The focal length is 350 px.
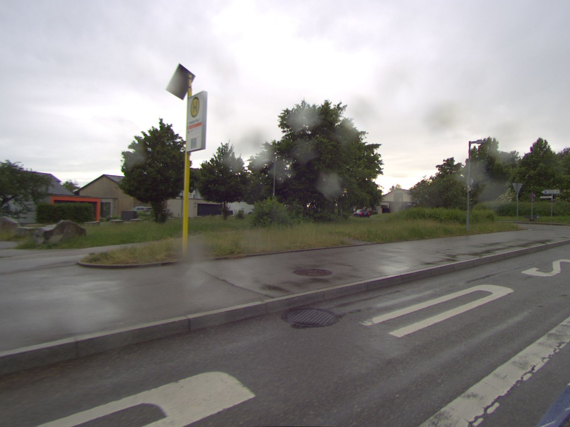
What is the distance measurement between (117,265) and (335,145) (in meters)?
16.7

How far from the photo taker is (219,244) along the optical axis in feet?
28.8

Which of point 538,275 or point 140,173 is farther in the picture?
point 140,173

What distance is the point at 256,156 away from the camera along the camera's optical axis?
22.6 metres

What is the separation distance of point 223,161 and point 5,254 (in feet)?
74.6

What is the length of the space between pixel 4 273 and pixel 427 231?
1373 centimetres

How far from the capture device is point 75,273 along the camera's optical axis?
21.2ft

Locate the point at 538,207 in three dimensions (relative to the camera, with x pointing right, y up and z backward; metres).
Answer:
(25.81, 0.60, -35.15)

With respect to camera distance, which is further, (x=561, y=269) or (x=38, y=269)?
(x=561, y=269)

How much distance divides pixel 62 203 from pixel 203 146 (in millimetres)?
26751

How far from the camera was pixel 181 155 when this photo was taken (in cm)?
2324

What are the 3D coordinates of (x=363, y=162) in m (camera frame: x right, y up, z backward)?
(6.61, 4.14, -29.34)

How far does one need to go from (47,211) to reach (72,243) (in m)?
18.9

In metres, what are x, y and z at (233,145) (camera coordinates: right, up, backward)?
(-4.81, 6.17, -33.48)

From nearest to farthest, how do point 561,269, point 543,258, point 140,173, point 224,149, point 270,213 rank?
point 561,269 < point 543,258 < point 270,213 < point 140,173 < point 224,149

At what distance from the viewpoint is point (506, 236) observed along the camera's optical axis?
15954 millimetres

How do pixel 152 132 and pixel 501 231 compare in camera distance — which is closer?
pixel 501 231

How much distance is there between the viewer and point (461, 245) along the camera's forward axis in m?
11.9

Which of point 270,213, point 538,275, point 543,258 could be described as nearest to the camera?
point 538,275

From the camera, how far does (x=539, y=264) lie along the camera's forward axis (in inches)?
363

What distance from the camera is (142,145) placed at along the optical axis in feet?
73.9

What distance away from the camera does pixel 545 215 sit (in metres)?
33.6

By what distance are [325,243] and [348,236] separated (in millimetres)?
1148
